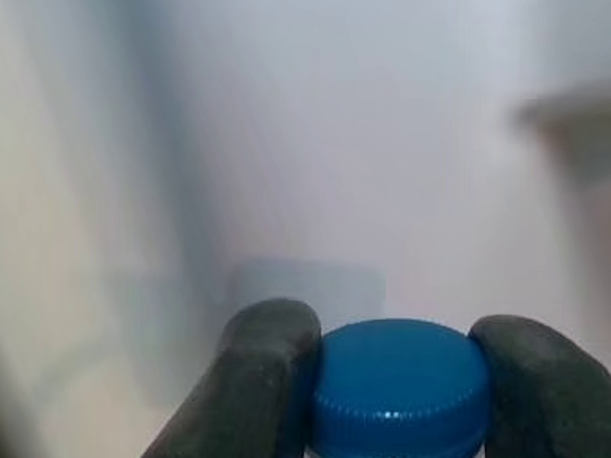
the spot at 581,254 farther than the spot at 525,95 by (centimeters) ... 3
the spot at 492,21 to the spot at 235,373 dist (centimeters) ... 15
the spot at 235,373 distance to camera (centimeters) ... 8
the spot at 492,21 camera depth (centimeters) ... 19
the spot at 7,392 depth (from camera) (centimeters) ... 20
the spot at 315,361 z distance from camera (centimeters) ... 9
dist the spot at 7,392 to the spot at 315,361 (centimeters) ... 15
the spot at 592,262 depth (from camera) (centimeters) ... 24
